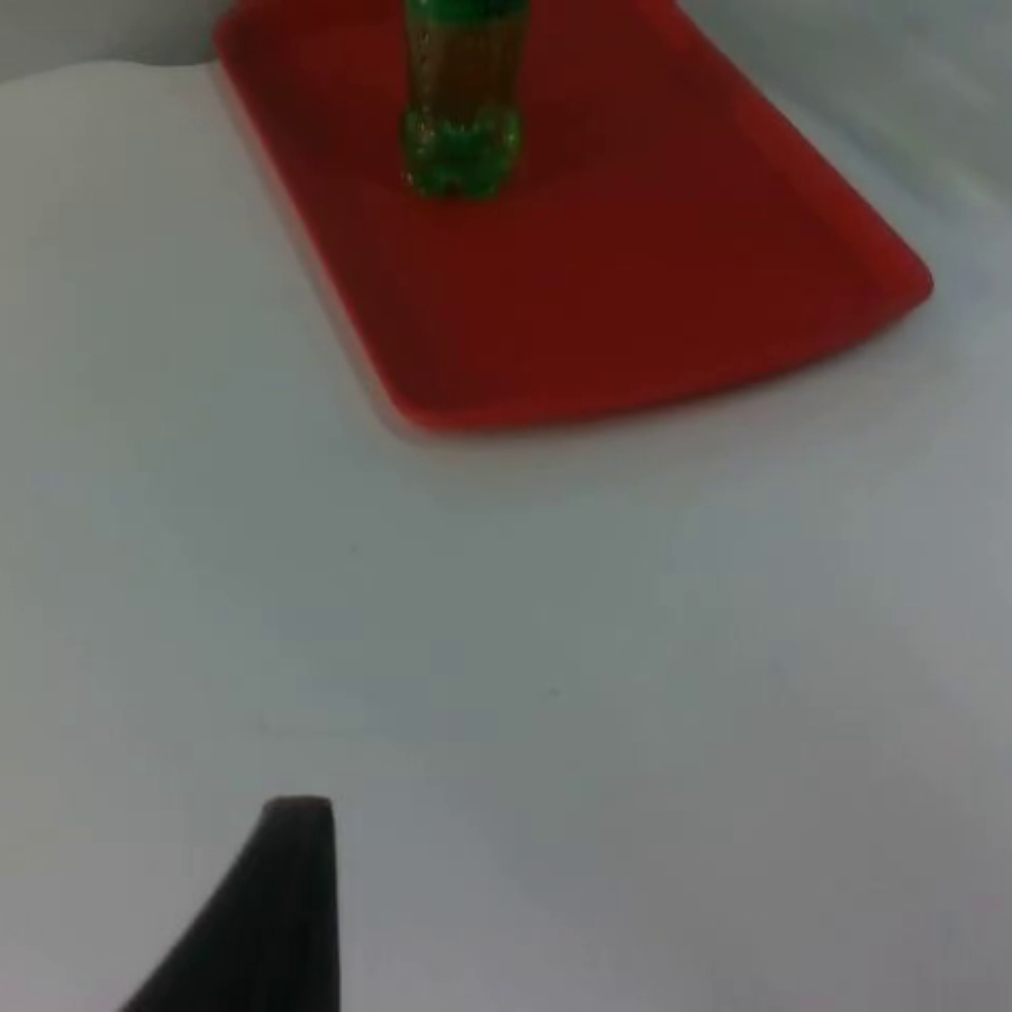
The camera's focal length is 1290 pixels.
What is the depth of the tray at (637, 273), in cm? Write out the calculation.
True size: about 27.3 cm
Edge pixels: (298, 213), (876, 213)
Apparent size = 876 - 298 = 578 px
Distance = focal length * true size / apparent size = 1290 * 27.3 / 578 = 60.9 cm
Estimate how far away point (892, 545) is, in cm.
50.5
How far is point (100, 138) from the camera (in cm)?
68.0
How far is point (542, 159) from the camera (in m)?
0.662
